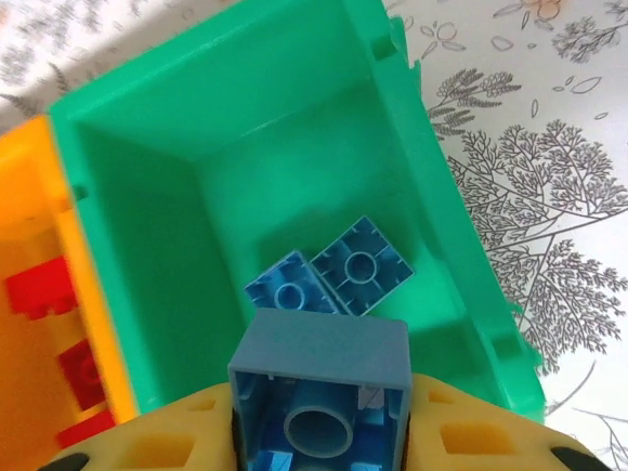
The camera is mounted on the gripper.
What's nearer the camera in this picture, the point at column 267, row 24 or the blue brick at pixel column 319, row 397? The blue brick at pixel column 319, row 397
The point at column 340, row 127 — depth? 200 millimeters
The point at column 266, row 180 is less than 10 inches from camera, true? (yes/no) Yes
